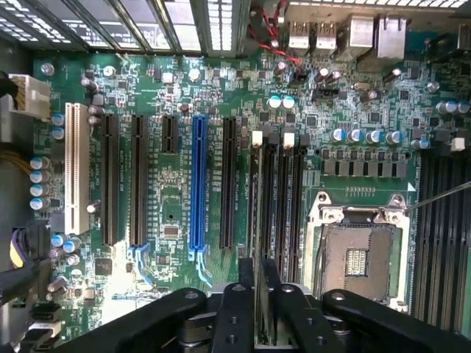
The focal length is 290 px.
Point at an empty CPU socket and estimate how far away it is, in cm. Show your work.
Pixel: (356, 254)
Edges: (306, 241), (407, 256)
Span in the image = sqrt((407 - 306)^2 + (256 - 241)^2) = 102 px
Actual span: about 7.7 cm
Distance = focal length * actual span / span in the image = 290 * 7.7 / 102 = 21.9 cm
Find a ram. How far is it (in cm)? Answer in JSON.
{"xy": [257, 223], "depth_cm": 20.2}
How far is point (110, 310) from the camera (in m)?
0.21
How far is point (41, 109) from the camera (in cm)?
18.9
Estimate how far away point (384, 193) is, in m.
0.21
